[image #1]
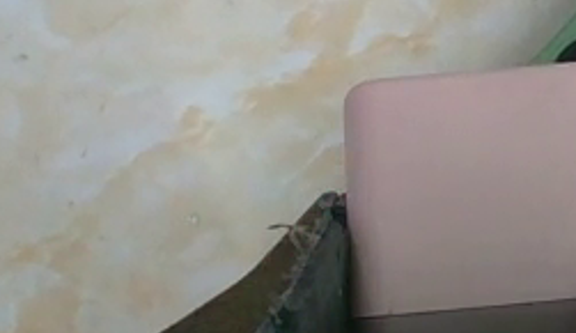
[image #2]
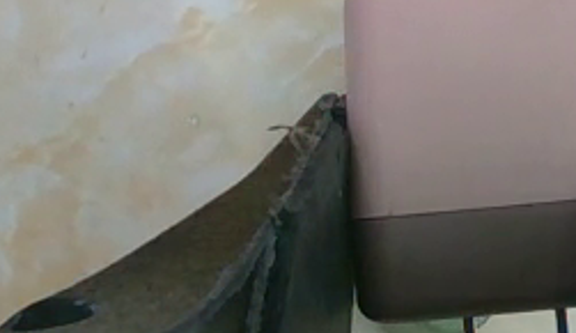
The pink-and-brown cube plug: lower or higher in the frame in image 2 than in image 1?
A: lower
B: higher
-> B: higher
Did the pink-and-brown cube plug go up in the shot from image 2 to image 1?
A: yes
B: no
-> B: no
